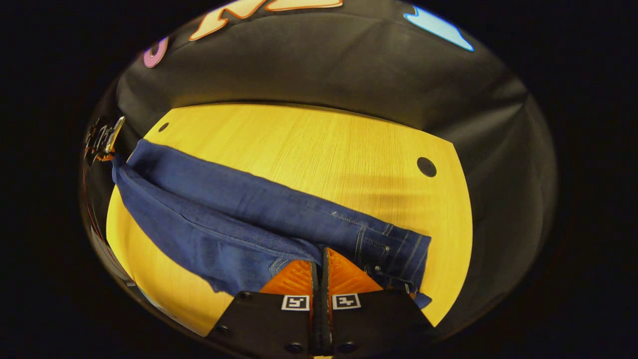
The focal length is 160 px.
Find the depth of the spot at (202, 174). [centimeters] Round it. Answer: 25 centimeters
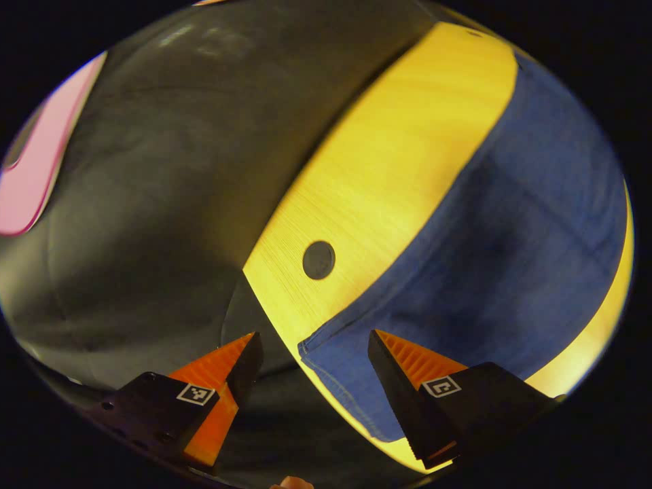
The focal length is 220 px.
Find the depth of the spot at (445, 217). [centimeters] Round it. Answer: 16 centimeters
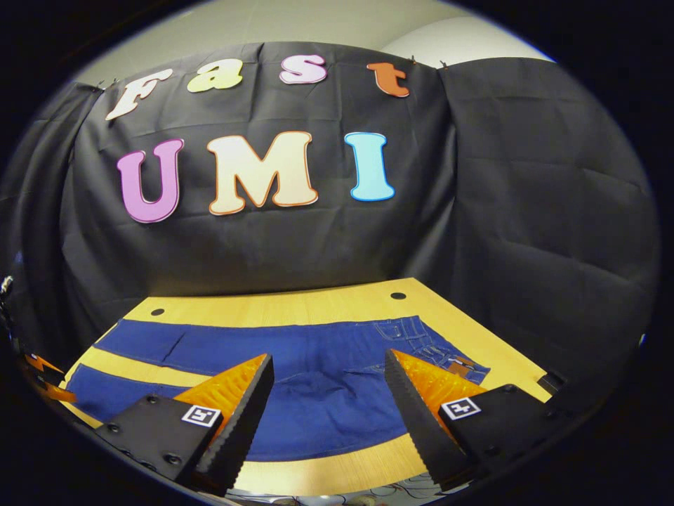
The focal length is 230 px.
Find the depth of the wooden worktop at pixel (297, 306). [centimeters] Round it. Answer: 69 centimeters
